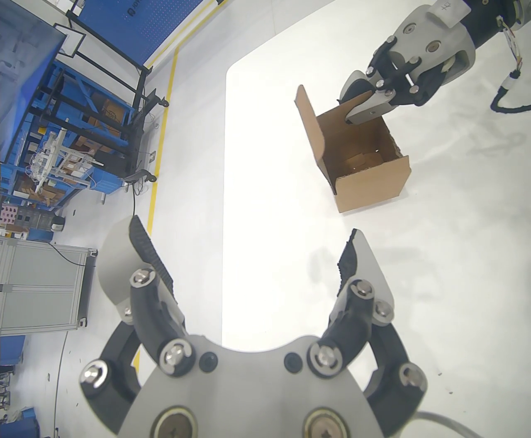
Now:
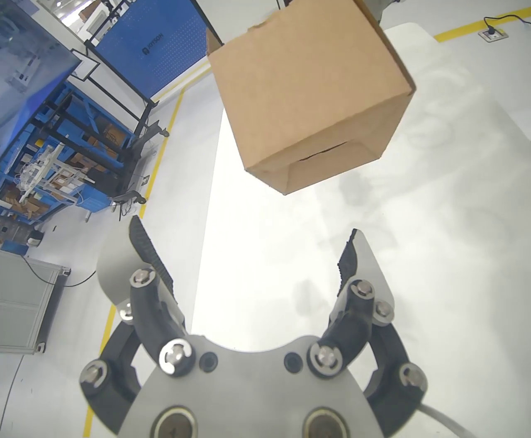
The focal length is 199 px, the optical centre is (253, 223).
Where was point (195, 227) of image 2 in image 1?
[208, 202]
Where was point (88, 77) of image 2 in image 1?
[76, 52]
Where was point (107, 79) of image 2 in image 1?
[96, 50]
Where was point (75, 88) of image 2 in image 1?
[65, 66]
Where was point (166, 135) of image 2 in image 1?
[165, 105]
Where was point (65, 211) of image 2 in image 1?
[80, 195]
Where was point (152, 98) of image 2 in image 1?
[145, 64]
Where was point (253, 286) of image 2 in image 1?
[278, 273]
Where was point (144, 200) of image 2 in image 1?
[154, 177]
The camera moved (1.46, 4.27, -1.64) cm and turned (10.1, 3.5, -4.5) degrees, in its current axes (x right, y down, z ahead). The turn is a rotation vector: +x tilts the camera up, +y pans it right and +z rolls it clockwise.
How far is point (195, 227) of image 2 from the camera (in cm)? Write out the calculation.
Same point in image 1: (208, 202)
Lens distortion: small
Without the rotation = (208, 202) rotated by (-10.1, -3.5, 4.5) degrees = (196, 233)
Shift in y = 233 - 227 = 6 px, too small to triangulate
Estimated depth ≈ 147.6 cm
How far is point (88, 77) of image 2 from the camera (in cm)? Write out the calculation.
Same point in image 1: (76, 52)
Lens distortion: too large to triangulate
Estimated depth ≈ 216.9 cm
